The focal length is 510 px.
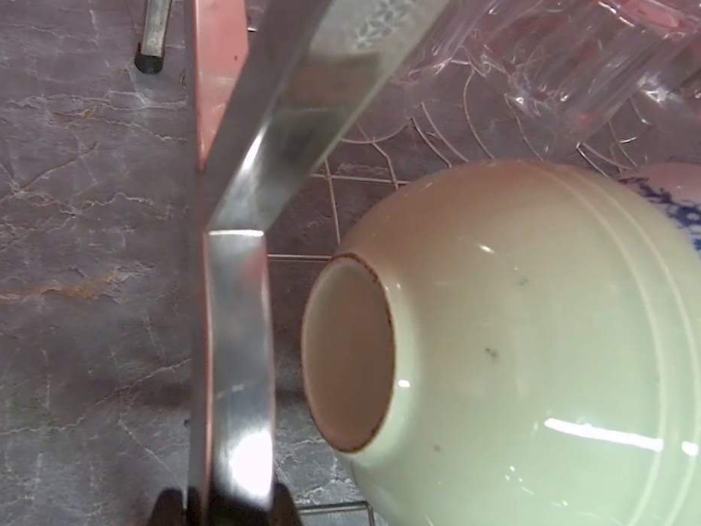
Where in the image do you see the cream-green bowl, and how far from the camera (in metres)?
(523, 385), 0.124 metres

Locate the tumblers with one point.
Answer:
(605,21)

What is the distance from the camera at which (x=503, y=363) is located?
0.407ft

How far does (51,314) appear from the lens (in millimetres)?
201

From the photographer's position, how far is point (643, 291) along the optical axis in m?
0.129

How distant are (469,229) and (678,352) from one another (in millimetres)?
46

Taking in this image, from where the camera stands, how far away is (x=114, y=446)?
199 millimetres

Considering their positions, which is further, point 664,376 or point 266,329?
point 664,376

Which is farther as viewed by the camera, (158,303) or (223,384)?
(158,303)

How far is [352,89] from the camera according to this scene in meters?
0.061

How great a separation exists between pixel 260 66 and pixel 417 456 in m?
0.096

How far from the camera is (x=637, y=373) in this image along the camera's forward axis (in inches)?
4.93

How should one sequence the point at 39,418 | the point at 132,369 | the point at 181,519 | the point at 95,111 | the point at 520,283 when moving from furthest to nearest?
the point at 95,111 → the point at 132,369 → the point at 39,418 → the point at 520,283 → the point at 181,519

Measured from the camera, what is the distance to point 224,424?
80 mm

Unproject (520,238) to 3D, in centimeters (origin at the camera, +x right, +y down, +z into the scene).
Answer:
(3.6, -0.6, 13.0)

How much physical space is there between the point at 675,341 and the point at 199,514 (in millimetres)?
104

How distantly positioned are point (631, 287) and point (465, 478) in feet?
0.172

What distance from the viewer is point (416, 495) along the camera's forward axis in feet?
0.431

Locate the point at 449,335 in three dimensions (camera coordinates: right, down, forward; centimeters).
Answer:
(2.0, 1.5, 12.6)
